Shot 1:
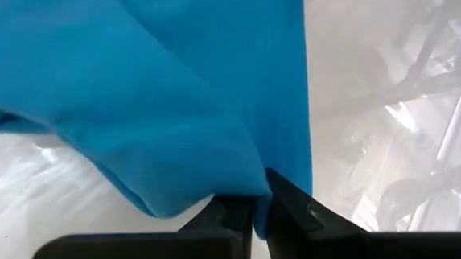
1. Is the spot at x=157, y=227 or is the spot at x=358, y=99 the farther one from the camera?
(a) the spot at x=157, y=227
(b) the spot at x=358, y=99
b
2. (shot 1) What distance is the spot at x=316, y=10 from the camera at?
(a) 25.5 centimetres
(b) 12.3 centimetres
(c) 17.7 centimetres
a
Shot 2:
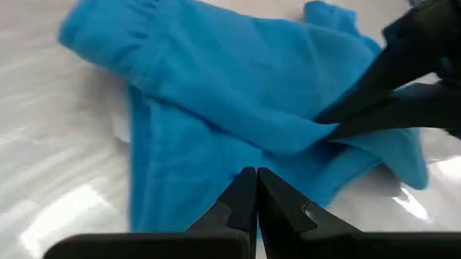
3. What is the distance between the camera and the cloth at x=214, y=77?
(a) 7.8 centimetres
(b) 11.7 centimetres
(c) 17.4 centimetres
c
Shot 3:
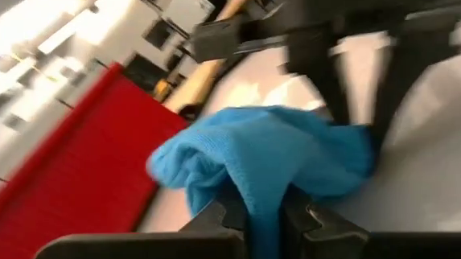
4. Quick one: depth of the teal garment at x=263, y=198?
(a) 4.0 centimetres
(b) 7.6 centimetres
b
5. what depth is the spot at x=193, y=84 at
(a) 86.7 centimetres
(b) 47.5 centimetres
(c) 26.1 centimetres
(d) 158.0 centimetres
a
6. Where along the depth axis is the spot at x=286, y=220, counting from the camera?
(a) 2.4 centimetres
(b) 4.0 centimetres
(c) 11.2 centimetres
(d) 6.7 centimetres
d
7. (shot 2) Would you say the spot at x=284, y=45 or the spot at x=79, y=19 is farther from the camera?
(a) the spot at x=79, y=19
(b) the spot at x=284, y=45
b
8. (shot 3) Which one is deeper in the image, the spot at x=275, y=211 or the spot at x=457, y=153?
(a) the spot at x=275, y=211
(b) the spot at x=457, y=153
b
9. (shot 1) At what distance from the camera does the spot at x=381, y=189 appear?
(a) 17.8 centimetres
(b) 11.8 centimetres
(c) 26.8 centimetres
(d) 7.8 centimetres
c
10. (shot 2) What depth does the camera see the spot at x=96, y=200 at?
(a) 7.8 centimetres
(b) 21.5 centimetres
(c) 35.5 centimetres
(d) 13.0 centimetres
d
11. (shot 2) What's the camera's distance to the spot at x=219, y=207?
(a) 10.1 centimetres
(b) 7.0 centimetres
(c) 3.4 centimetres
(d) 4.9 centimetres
b
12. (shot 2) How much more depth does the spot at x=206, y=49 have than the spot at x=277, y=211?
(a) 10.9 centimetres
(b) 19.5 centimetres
a
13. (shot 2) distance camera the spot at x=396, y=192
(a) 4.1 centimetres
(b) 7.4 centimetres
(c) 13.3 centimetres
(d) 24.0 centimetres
d
